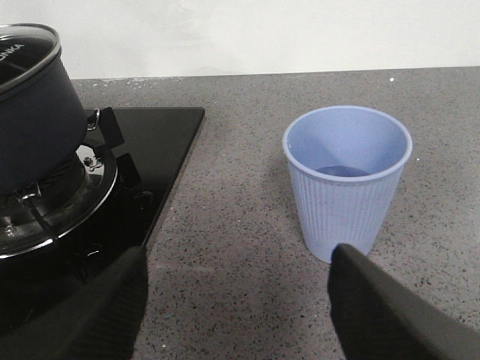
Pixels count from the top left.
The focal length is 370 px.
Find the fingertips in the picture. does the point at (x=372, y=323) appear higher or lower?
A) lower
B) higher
A) lower

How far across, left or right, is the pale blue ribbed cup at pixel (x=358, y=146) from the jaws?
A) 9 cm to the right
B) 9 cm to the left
A) 9 cm to the right

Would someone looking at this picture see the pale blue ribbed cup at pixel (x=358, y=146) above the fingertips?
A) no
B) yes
B) yes

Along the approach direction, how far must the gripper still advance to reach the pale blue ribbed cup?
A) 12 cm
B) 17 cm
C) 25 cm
B) 17 cm

